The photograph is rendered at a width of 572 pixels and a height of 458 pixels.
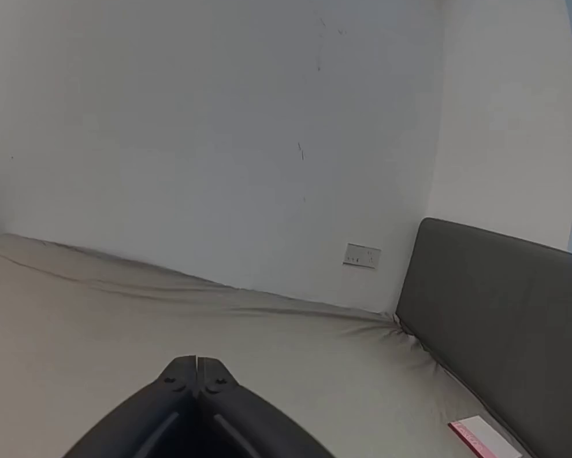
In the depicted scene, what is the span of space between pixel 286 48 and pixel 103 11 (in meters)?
0.895

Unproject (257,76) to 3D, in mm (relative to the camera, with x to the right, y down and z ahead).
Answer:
(-98, -666, 1351)

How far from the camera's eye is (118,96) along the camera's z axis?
1.249 m

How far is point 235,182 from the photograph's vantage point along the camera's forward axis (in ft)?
4.587

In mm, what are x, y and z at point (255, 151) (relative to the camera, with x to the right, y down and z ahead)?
(-123, -334, 1395)

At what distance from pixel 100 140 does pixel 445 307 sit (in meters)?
1.619

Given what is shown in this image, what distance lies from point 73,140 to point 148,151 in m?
0.374

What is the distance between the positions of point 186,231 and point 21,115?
1.024 m

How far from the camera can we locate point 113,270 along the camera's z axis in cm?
120.4

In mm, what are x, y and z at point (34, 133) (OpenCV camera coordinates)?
(-1158, -468, 1188)

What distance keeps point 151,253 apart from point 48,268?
467 mm

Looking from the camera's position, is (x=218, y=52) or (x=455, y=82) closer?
(x=218, y=52)

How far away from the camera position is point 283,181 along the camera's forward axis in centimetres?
143.5

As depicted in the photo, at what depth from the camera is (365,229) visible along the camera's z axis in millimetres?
1534

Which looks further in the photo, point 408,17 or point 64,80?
point 408,17

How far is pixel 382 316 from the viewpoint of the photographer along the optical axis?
5.129 feet

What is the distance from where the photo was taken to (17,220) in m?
1.225

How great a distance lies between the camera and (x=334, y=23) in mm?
1376

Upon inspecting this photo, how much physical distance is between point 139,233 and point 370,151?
1.113 meters

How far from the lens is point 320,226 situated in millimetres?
1493

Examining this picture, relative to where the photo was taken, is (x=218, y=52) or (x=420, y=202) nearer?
(x=218, y=52)
